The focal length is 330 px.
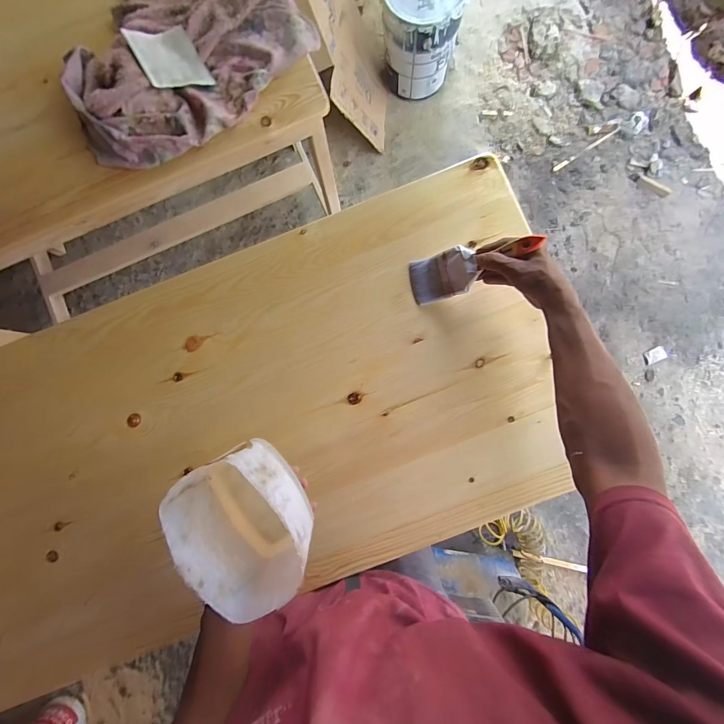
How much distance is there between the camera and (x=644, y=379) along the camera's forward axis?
4.726 ft

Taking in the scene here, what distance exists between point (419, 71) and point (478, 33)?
0.55m

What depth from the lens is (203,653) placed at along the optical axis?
35.7 centimetres

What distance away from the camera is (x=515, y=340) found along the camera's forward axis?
22.31 inches

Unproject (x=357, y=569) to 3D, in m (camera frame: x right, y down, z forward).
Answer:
(-0.008, 0.342, 0.547)

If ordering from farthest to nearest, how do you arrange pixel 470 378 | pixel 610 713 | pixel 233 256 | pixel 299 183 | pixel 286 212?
pixel 286 212 > pixel 299 183 > pixel 233 256 > pixel 470 378 > pixel 610 713

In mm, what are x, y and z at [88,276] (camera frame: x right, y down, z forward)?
(-1157, -361, 1407)

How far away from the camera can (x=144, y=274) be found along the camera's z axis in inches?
56.66

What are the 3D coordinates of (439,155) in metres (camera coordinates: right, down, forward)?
(0.327, -0.877, 1.410)

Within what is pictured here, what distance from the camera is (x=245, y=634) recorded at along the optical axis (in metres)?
0.38

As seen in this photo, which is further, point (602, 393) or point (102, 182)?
point (102, 182)

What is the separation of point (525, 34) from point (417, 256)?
5.921 feet

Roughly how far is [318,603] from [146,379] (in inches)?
18.76

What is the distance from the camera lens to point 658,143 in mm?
1585

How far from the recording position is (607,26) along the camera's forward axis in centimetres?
164.1

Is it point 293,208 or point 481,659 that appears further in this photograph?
point 293,208

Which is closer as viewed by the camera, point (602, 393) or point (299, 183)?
point (602, 393)

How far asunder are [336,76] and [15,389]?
1.37 metres

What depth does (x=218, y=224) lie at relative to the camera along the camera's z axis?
144.0 cm

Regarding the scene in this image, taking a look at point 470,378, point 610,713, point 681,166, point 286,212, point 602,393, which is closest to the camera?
point 610,713

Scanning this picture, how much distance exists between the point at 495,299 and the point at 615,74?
195.1 cm

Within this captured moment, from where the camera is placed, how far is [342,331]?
1.911ft

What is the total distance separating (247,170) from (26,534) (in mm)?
1423
